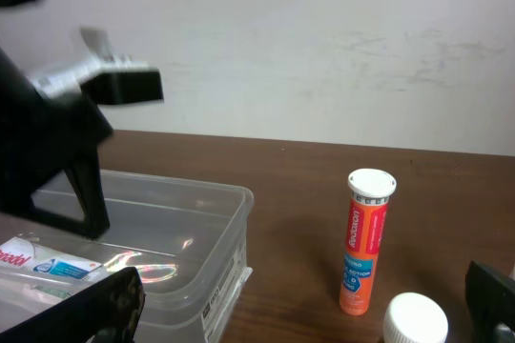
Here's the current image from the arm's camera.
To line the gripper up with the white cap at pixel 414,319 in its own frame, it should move 6 cm to the right and 6 cm down.
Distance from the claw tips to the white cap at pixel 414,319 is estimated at 9 cm.
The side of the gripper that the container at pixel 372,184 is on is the right.
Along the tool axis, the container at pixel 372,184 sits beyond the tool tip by 12 cm.
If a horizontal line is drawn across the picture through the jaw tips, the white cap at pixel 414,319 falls below it.
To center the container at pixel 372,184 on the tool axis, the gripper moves 6 cm to the right and 3 cm down.
